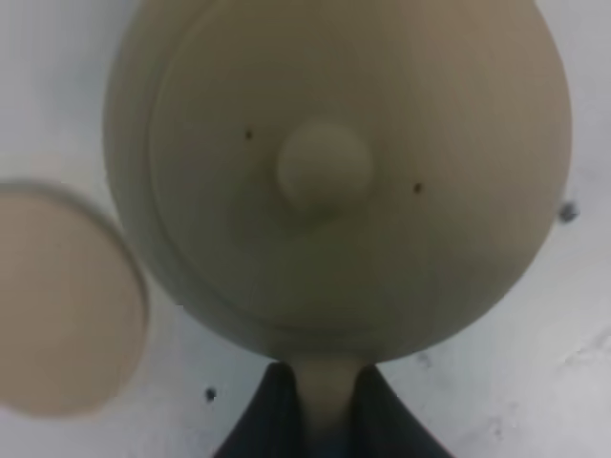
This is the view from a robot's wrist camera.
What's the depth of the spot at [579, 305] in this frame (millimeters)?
Roughly 244 millimeters
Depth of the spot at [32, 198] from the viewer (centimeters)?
Roughly 25.4 centimeters
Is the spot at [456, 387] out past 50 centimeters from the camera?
No
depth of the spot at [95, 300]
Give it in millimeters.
Roughly 256 millimeters
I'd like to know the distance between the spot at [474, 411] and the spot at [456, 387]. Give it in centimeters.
Roughly 1.3 centimeters
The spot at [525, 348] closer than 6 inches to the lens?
No
